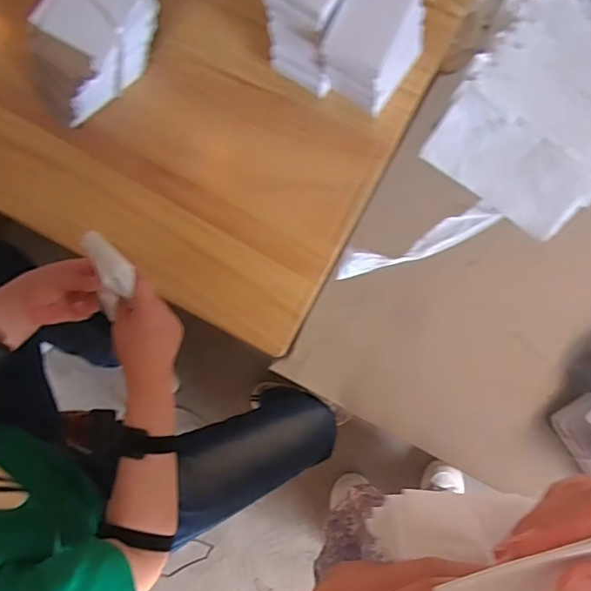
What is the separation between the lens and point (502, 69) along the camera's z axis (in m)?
0.906

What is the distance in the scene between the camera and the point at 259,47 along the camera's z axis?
3.086 feet

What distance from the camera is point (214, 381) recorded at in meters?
1.392

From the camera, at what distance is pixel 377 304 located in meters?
0.927

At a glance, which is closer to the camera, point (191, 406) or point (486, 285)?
point (486, 285)

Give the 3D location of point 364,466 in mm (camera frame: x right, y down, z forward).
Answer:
(183, 456, 1282)

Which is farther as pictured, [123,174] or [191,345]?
[191,345]

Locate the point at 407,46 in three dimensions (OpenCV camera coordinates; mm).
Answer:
(170, -350, 845)

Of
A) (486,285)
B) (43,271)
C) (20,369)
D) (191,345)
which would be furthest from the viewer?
(191,345)

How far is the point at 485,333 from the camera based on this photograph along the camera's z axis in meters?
0.918

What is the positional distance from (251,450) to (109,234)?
42.5 centimetres

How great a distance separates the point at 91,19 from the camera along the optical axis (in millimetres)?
860

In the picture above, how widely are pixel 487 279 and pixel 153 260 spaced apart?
0.562 meters

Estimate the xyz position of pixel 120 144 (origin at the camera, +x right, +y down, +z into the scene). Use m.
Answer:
(-0.284, -0.233, 0.941)

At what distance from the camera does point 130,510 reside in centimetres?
58.4

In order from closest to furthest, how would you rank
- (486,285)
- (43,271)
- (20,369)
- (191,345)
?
(43,271) < (20,369) < (486,285) < (191,345)

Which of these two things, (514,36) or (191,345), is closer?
(514,36)

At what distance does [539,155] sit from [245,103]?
49.0 cm

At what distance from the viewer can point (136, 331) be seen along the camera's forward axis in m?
0.639

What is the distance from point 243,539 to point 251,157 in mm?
957

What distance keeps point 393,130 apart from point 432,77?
11.2 centimetres

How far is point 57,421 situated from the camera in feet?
2.901

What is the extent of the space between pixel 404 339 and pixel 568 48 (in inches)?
21.25
